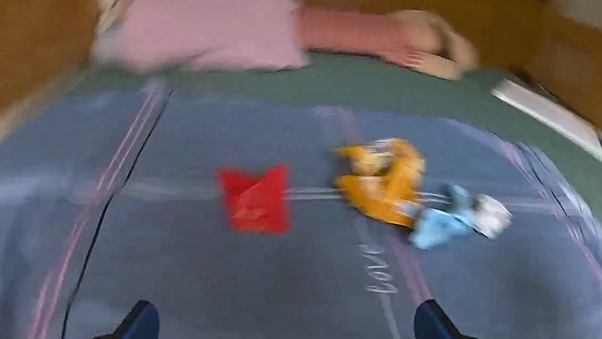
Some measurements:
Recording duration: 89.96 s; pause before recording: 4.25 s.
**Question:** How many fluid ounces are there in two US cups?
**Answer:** There are 16 US fluid ounces in two US cups.

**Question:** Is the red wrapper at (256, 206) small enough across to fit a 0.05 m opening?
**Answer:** No

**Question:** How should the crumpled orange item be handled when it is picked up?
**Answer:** It should be gripped gently by a raised fold, as it appears light and easily crushed.

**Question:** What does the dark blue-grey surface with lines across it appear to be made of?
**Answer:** It appears to be made of fabric.

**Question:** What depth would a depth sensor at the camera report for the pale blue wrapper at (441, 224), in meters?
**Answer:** 0.334 m

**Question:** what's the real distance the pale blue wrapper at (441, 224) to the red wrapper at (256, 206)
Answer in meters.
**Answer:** 0.200 m

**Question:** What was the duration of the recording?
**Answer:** 89.96 s

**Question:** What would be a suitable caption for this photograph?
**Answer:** Colourful crumpled items on a lined cloth

